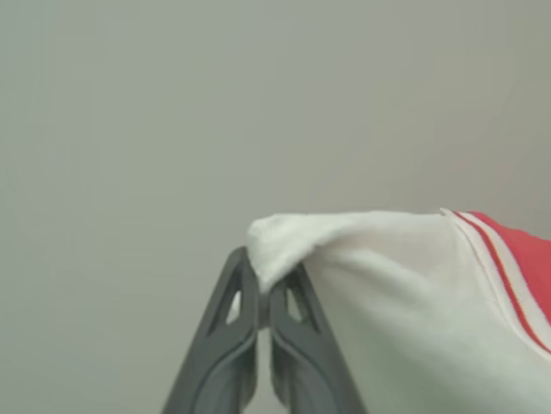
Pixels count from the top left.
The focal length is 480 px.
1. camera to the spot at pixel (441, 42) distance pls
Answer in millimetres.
Somewhere near 381 millimetres.
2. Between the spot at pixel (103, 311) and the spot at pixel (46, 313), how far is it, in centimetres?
They're about 4.2 centimetres apart.
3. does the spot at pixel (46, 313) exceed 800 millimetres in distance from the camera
no
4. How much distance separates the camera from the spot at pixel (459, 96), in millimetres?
About 396 millimetres.
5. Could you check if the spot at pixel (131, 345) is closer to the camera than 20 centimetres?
no
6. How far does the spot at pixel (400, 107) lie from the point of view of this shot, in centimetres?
Maybe 38.6 centimetres.
